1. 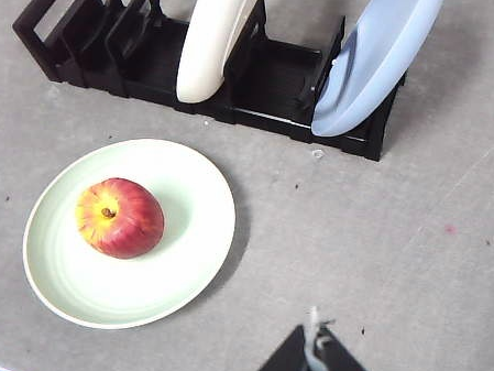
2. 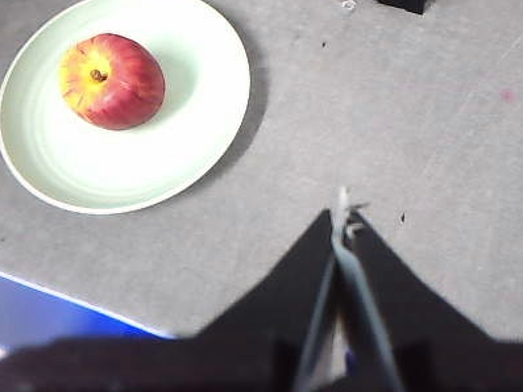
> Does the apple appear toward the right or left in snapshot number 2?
left
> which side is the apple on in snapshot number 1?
left
